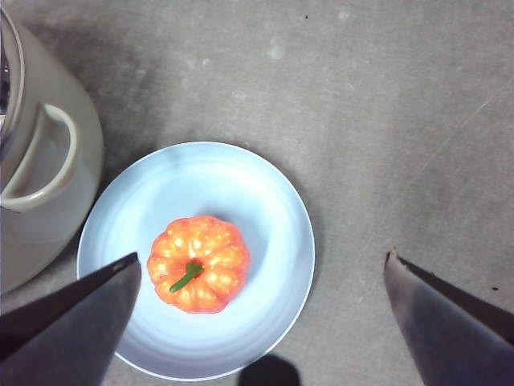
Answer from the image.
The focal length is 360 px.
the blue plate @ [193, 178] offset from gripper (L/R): left 2.6 inches
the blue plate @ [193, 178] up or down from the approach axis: down
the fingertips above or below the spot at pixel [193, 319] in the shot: above
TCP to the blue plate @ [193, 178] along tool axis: 8.4 inches
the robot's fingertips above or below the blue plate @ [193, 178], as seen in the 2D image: below
